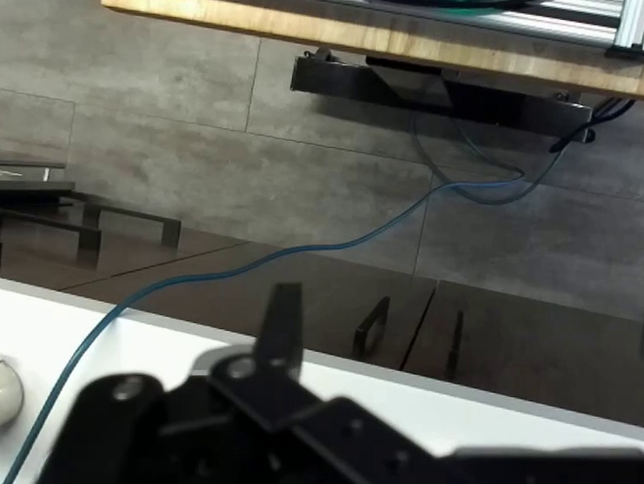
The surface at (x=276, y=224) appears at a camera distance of 152.8 centimetres.
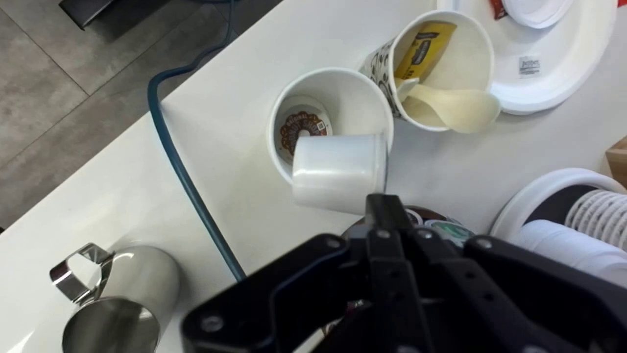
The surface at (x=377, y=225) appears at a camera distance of 13.8 centimetres.
